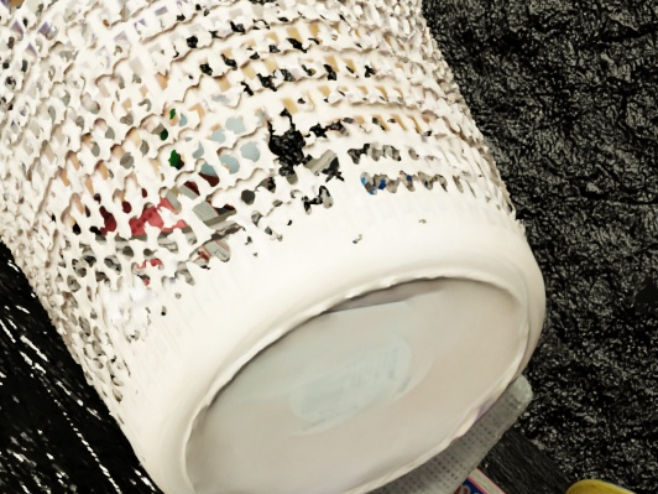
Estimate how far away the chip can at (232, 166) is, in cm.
90.9
